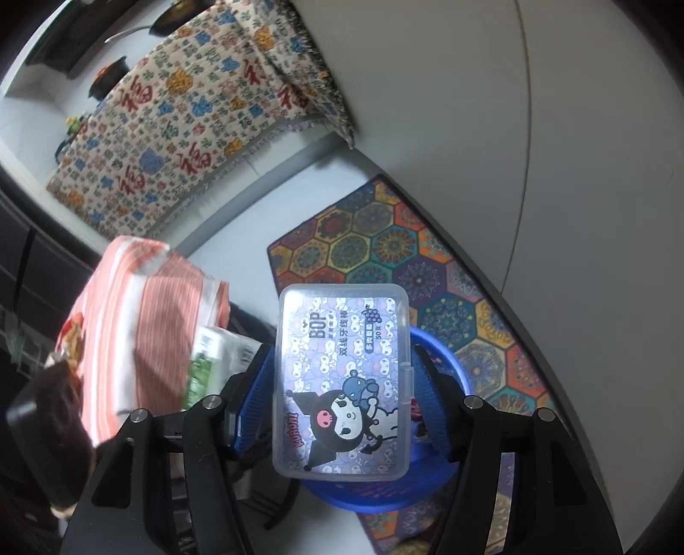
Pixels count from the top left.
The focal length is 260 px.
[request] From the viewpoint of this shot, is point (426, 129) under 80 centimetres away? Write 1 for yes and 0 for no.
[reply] 1
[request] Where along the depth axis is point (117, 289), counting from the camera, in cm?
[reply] Close to 25.8 centimetres.
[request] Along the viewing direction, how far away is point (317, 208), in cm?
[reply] I'd say 90.2 centimetres.
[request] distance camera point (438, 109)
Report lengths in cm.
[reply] It's 27.1 centimetres away.
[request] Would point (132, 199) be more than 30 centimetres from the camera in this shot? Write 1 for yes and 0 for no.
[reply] 1
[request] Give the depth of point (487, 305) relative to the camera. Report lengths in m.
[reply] Roughly 0.524 metres from the viewpoint.
